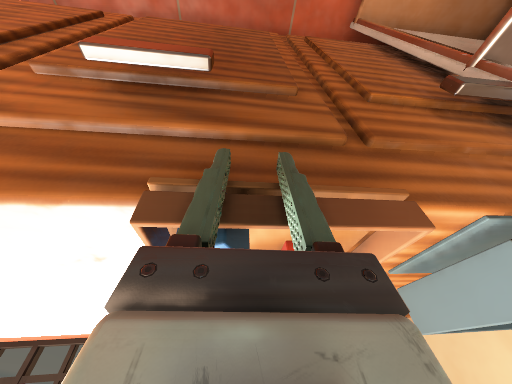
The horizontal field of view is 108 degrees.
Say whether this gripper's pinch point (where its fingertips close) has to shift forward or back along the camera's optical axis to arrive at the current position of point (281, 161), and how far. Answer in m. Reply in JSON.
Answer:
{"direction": "back", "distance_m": 0.018}

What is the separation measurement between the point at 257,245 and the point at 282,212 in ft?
0.335

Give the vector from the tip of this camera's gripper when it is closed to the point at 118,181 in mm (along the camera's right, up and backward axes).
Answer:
(-128, -19, -13)

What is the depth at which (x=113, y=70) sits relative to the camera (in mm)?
283

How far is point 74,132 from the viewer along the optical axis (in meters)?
0.221

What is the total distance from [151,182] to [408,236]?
8.41 inches

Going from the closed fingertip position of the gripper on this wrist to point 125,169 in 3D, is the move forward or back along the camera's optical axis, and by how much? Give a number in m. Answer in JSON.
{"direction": "forward", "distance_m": 0.024}

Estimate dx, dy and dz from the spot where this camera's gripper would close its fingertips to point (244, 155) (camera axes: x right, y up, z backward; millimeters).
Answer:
(-12, 15, -59)

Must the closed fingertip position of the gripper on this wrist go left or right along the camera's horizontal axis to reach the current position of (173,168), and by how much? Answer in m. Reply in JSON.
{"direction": "left", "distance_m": 0.085}

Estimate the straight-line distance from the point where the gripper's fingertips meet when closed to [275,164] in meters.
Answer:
0.059

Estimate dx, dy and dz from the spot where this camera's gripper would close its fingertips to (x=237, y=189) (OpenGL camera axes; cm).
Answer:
(-1.3, -2.7, 1.7)

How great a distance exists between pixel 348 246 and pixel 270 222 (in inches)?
6.37

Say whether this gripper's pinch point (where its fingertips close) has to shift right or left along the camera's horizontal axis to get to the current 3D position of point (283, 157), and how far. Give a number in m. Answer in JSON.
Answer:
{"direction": "right", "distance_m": 0.024}

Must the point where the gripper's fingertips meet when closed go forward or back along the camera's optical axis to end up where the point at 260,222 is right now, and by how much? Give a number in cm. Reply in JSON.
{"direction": "back", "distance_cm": 3.8}

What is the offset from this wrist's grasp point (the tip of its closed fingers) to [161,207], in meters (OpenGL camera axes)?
(-0.062, -0.039, 0.040)

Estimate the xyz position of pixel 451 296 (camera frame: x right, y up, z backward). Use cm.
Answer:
(25.3, -13.5, -24.4)

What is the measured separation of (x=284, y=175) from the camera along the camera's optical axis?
0.437 feet

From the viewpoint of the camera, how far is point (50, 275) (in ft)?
0.917

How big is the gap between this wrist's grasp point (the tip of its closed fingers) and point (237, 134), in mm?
88

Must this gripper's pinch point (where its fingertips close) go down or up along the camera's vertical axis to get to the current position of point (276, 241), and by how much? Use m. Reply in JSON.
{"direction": "down", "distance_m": 0.086}
